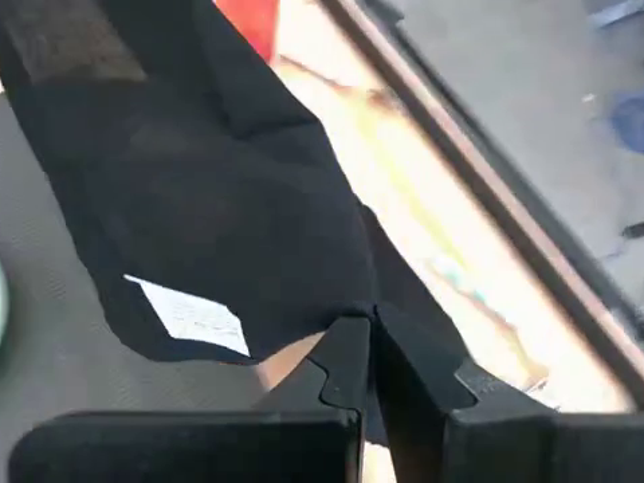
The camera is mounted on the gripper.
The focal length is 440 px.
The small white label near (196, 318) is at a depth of 14.8 cm.
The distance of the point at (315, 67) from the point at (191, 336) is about 49.3 cm.
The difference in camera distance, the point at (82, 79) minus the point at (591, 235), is -157.0 cm.
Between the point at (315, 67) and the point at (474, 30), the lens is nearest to the point at (315, 67).
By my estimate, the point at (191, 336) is 15.1 cm from the camera.
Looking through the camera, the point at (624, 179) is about 185.7 cm away.
